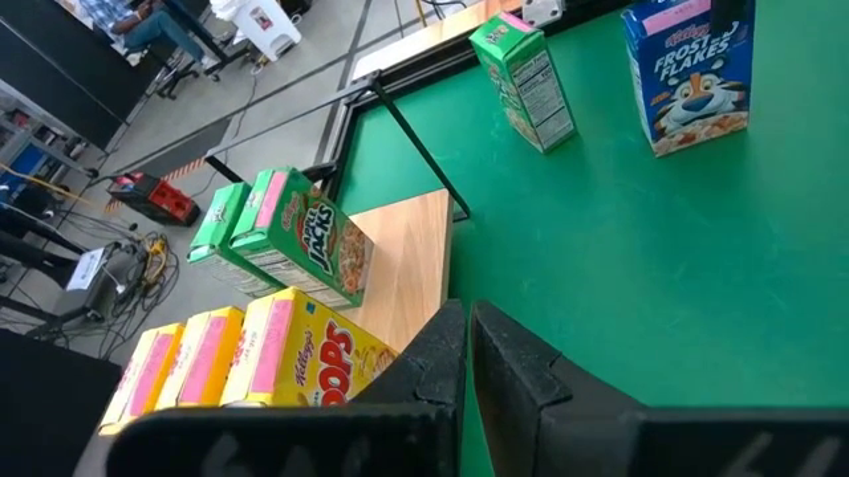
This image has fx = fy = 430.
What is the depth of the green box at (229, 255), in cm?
36.6
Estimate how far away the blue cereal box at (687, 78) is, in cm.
30.1
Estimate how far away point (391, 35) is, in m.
2.804
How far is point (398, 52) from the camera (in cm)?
73.8
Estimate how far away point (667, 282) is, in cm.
31.5
